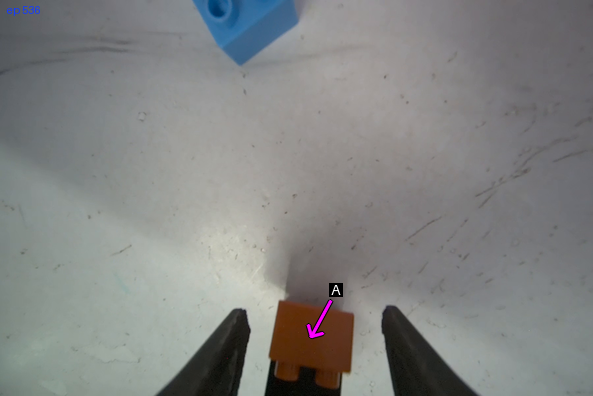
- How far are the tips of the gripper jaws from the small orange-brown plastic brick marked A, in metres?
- 0.006 m
